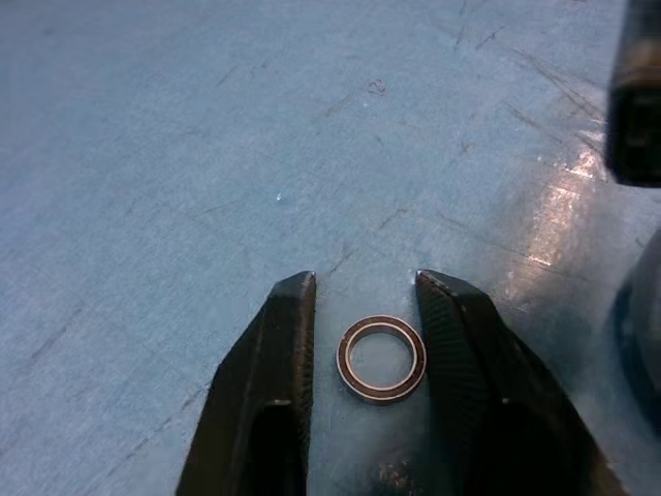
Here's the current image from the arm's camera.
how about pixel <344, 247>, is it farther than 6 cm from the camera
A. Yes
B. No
A

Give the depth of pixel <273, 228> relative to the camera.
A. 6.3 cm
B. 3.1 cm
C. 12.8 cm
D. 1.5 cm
C

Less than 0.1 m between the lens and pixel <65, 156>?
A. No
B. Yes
A

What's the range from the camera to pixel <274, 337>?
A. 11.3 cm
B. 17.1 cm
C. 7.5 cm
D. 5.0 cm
C

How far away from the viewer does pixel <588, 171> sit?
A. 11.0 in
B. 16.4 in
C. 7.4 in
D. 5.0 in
D

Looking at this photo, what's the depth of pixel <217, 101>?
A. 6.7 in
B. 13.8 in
A

